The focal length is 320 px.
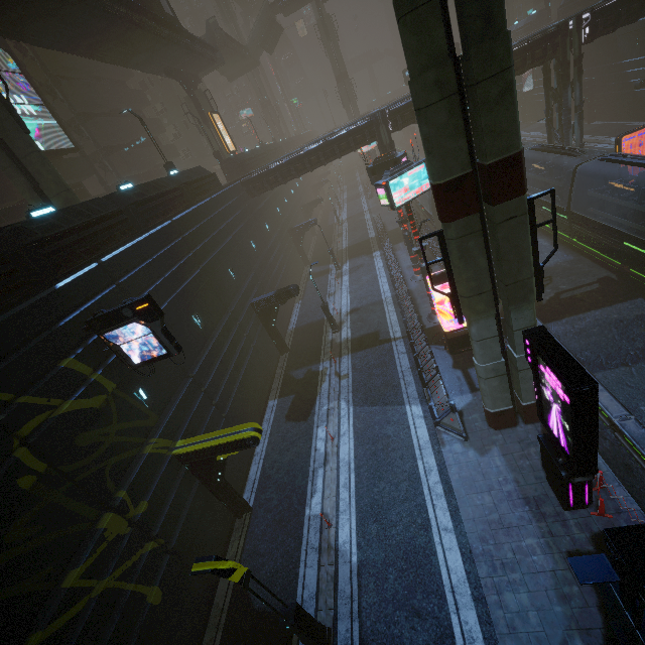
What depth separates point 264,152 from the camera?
41156mm

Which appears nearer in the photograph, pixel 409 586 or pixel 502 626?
pixel 502 626

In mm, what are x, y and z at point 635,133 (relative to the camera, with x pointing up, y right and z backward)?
(19080, 31596, -32562)

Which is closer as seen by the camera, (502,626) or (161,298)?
(502,626)

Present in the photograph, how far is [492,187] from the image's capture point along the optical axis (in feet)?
27.6

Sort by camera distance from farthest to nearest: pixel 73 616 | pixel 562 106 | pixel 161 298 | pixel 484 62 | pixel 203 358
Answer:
pixel 562 106 > pixel 203 358 > pixel 161 298 > pixel 73 616 > pixel 484 62

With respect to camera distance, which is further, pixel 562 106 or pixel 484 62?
pixel 562 106

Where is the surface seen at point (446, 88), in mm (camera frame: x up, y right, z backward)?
(5364, 2849, -7383)

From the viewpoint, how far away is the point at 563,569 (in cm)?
913

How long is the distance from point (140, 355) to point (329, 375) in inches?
470

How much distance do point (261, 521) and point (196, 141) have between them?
164 ft

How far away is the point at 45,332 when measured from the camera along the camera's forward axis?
9.63 metres

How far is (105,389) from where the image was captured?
10.7m

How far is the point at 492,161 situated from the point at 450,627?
12.7 meters

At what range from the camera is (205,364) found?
52.5ft

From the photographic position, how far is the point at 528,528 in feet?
33.5

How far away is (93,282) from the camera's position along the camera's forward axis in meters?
11.6

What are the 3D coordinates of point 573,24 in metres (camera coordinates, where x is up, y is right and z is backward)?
(20.47, 17.29, -22.17)

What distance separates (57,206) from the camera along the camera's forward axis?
15.4m

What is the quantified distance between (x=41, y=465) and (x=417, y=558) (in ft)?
37.8

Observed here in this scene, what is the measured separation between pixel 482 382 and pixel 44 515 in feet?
45.8

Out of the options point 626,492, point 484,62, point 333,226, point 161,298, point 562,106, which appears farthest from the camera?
point 333,226

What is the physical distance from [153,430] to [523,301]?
13836 millimetres
